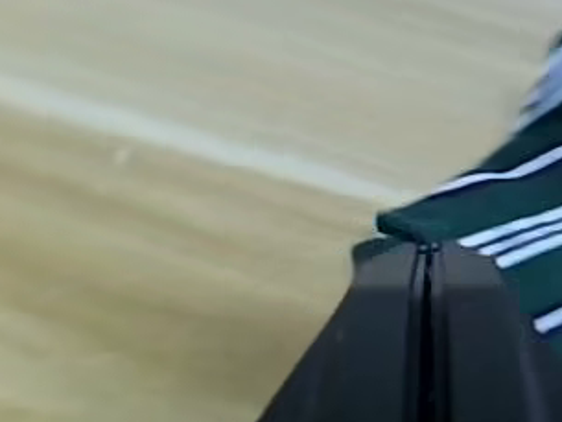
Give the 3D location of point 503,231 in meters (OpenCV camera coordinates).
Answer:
(0.051, 0.005, 0.122)

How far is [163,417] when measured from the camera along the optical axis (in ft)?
0.37

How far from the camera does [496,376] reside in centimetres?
5.9

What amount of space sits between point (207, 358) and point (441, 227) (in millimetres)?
57

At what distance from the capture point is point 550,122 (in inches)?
5.66

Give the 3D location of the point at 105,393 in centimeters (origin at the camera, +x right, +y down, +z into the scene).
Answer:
(-3.2, 3.4, 11.6)

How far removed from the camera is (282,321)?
0.407 feet

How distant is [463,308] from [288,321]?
0.06 meters

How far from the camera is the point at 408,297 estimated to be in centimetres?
7.3

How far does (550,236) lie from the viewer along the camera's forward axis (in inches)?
4.71

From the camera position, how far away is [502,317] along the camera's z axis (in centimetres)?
6.6

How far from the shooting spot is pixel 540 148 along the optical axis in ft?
0.45

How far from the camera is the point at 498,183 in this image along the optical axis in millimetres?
132

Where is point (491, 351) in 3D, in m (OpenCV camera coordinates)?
(0.024, 0.017, 0.062)
